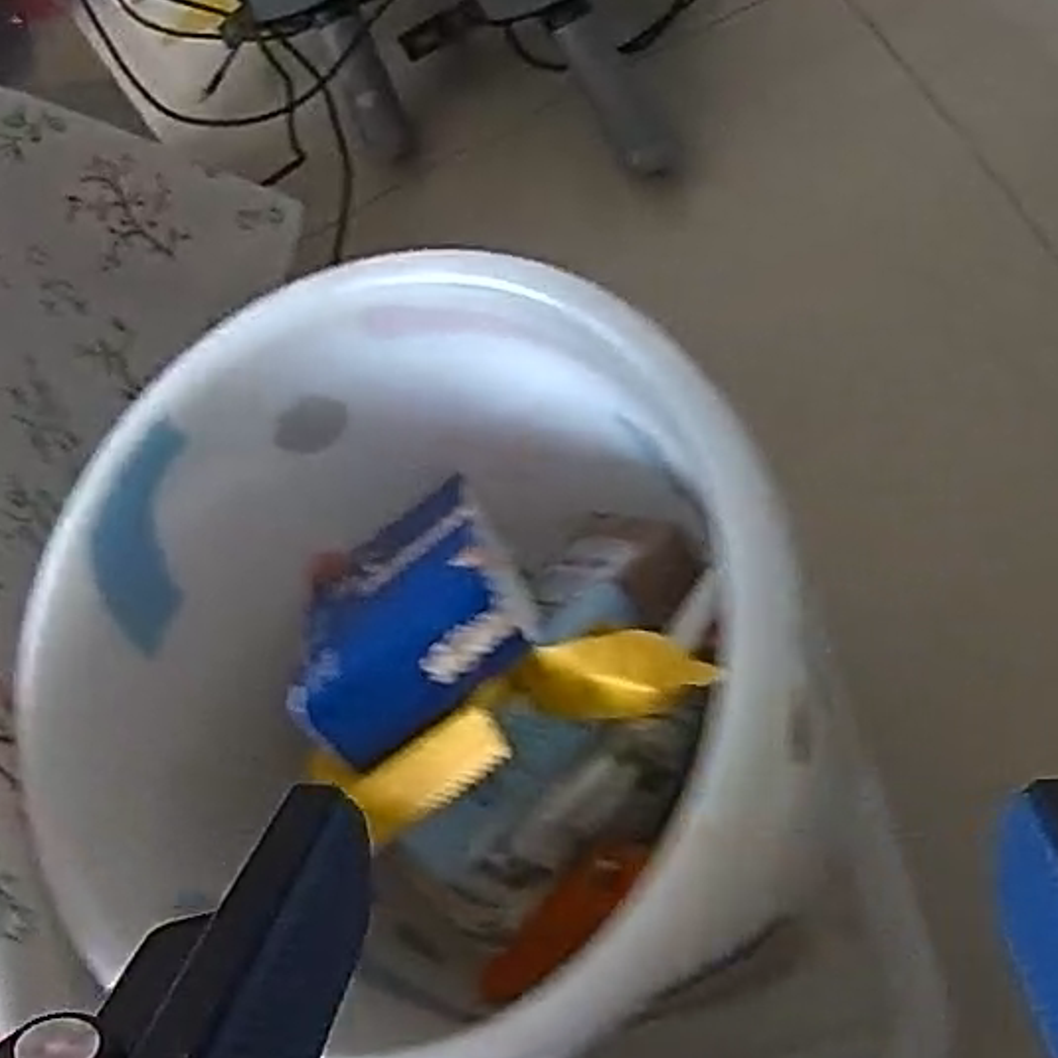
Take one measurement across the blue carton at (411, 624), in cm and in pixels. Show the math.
Actual size ≈ 6.5 cm
Edge pixels: (293, 716), (506, 551)
Apparent size = √((506 − 293)² + (716 − 551)²) = 269 px
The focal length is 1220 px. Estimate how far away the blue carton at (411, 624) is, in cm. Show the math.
Depth = focal length × actual size ÷ apparent size = 1220 × 6.5 ÷ 269 = 29.5 cm
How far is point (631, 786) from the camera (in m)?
0.32
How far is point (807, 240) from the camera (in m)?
0.62
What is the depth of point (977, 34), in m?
0.65
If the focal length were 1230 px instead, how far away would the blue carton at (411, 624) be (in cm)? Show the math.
Depth = focal length × actual size ÷ apparent size = 1230 × 6.5 ÷ 269 = 29.7 cm
